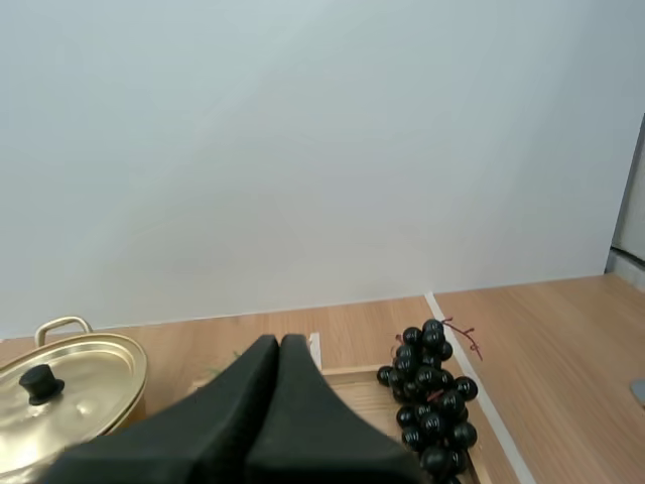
Depth estimate for pixel column 237, row 258, please. (in inches) Round it. Answer: 20 inches
Calculate the distance from the pot located at column 71, row 394 to pixel column 505, row 344. (in inches) Round it. Answer: 18 inches
Say the depth of the pot located at column 71, row 394. (in inches) Round it. Answer: 13 inches
Depth reading at pixel column 350, row 130 (inches)? Round it. Answer: 17 inches
Please compute the straight-line distance between pixel column 468, row 267 and pixel column 81, row 24. (in inches) Round it. Answer: 21 inches
Could you check which is nearer to the camera, pixel column 81, row 24 or pixel column 505, row 344? Answer: pixel column 81, row 24
Pixel column 317, row 103: less than 10 inches from camera? Answer: no
What distance separates pixel column 468, row 267 from the camera (inches)? Round it. Answer: 21 inches
